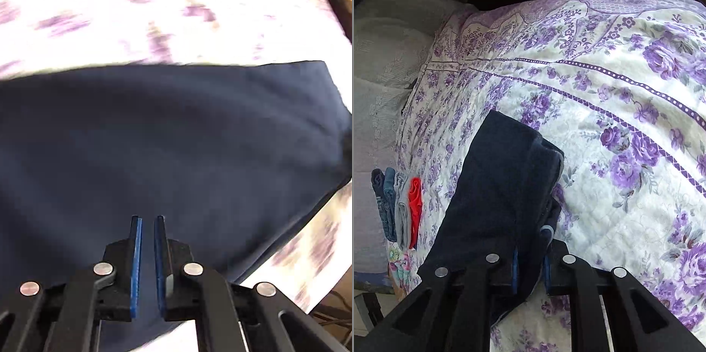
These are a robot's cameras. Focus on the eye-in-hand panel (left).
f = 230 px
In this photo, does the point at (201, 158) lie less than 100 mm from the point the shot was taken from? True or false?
False
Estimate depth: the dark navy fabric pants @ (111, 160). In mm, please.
It's 170 mm away.
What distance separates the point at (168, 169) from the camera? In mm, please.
The point at (168, 169) sits about 187 mm away.
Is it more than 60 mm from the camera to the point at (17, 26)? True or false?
True
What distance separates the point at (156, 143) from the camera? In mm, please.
It's 186 mm away.
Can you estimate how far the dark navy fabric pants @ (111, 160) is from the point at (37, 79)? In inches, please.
Best guess: 3.5 in.
